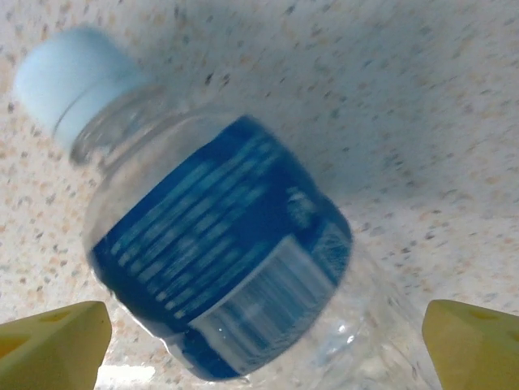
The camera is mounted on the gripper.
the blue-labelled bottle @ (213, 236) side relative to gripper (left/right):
left
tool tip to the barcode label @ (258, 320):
0.025 m
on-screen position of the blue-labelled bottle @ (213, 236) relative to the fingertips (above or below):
above
